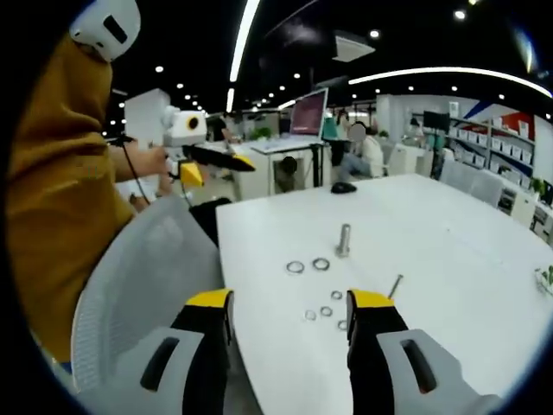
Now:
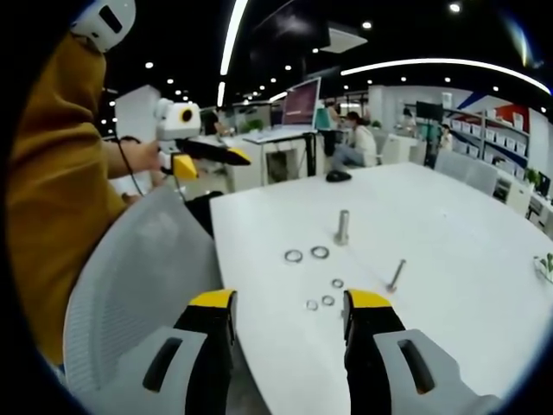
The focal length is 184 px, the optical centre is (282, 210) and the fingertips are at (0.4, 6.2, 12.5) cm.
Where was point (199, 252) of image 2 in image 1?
[203, 260]
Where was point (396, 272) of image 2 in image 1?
[393, 286]
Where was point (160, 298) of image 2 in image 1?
[163, 302]
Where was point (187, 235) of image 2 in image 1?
[192, 242]
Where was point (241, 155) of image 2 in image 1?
[248, 163]
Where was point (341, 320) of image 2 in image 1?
[338, 329]
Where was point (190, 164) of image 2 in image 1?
[196, 173]
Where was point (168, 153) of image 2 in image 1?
[175, 160]
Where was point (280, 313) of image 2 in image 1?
[279, 321]
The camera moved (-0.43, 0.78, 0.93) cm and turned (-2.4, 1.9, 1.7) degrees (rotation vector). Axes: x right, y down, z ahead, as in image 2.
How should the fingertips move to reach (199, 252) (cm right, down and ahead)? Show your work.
Match in image 1: (203, 260)
Lens distortion: small
Without the rotation = (203, 260) rotated by (2.4, -1.9, -1.7) degrees = (198, 255)
Disparity in y = 255 - 252 = 3 px, too small to triangulate
Depth by eye ≈ 30.9 cm
Right of the camera ≈ -15.4 cm
Down from the camera ≈ 7.8 cm
Offset = (right, down, depth) - fingertips = (-15.4, 7.8, 30.9) - (0.4, 6.2, 12.5) = (-15.8, 1.6, 18.4) cm
Would the fingertips close on that exact spot? no
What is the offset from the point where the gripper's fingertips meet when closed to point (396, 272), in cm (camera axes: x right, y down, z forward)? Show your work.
Match in image 1: (393, 286)
Lens distortion: too large to triangulate
Depth by eye ≈ 21.2 cm
Right of the camera ≈ 15.9 cm
Down from the camera ≈ 8.7 cm
Offset = (right, down, depth) - fingertips = (15.9, 8.7, 21.2) - (0.4, 6.2, 12.5) = (15.5, 2.5, 8.7) cm
Would the fingertips close on that exact spot? no
